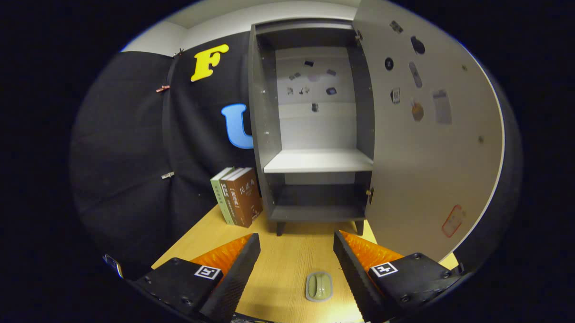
Query: How far into the scene is point (x=184, y=190), counting from the camera (mm)? Number only.
Result: 891
Query: Give me the depth of the cabinet at (x=317, y=129). Give it in mm. Number only.
Result: 678
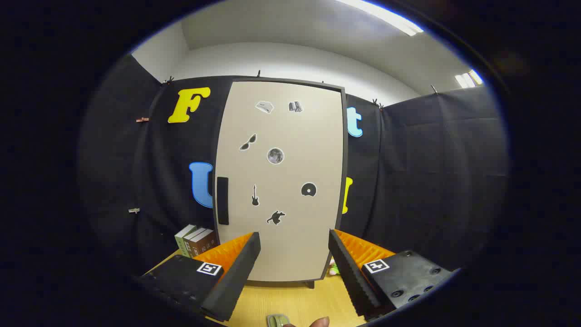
Query: How far into the scene is the tall beige cabinet at (x=281, y=181), counting from the camera (mm)? Number only.
Result: 398
Query: Give me the depth of the dark vertical handle at (x=222, y=200). Give it in mm. Number only.
Result: 367
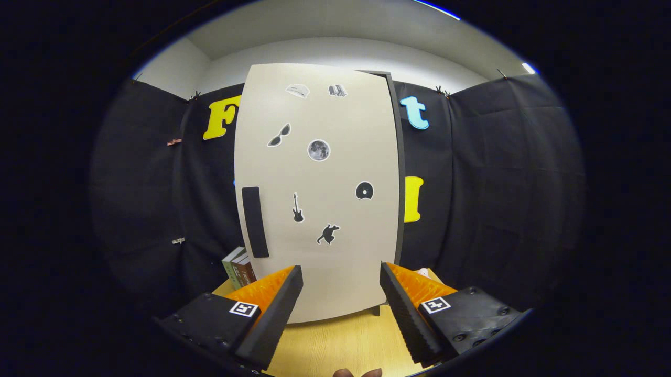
Query: How far into the scene is point (x=426, y=234), counting from the camera (mm)? Number only.
Result: 1045
Query: Give me the depth of the tall beige cabinet at (x=320, y=188). Give it in mm. Number only.
Result: 306
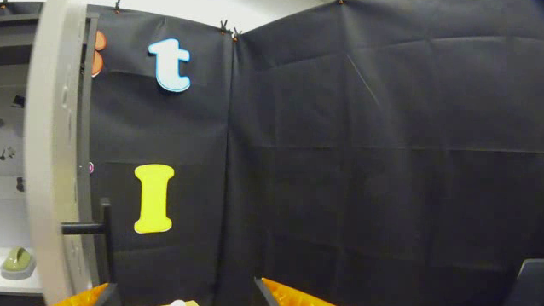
Query: How far into the scene is point (x=372, y=246), counting from the camera (mm)? Number only.
Result: 783
Query: Give me the depth of point (x=138, y=251). Give it in mm. Number only.
Result: 975
